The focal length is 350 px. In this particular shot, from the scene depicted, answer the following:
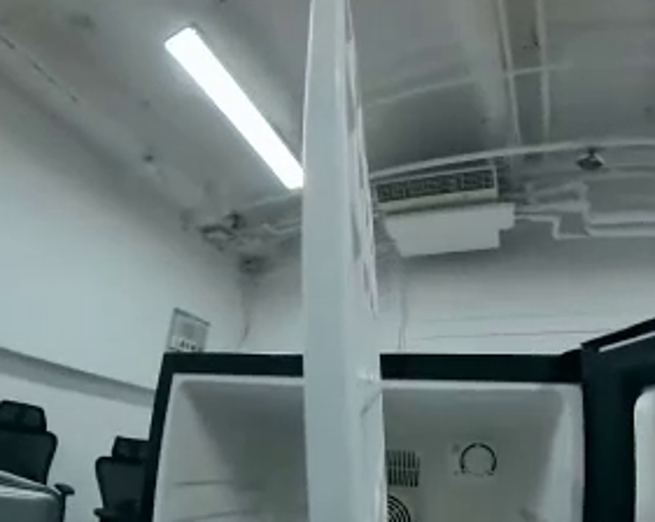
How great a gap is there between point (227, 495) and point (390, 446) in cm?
22.3

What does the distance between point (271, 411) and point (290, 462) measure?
0.346 feet

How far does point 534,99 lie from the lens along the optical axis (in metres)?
2.191

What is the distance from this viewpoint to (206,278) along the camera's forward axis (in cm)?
353.0

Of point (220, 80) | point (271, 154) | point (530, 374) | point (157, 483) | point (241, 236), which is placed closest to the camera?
point (530, 374)

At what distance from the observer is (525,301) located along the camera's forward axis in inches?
100.84

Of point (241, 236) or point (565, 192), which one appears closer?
point (565, 192)

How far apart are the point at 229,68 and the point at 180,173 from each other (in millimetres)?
1494

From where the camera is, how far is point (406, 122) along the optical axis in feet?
8.714

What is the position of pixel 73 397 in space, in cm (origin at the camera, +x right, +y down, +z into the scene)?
(-188.6, 85.6, 220.6)

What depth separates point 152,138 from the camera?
2.867 m

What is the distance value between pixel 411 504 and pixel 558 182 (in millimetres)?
2761

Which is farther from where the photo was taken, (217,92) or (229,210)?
(229,210)

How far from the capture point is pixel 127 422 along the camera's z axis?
2.490 m

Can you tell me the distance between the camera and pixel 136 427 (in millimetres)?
2545

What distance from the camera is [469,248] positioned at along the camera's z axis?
286.2 centimetres

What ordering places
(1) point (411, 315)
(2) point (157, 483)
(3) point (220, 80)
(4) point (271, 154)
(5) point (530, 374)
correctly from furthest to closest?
(1) point (411, 315) → (4) point (271, 154) → (3) point (220, 80) → (2) point (157, 483) → (5) point (530, 374)

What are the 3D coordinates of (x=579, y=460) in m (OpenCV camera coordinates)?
(0.181, 0.133, 0.184)

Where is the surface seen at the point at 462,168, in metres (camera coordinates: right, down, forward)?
(0.906, -0.669, 2.394)

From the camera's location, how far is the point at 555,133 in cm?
250.1

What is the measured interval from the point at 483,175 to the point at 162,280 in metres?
2.706

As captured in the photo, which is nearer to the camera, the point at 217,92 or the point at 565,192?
the point at 217,92

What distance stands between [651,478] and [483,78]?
98.64 inches
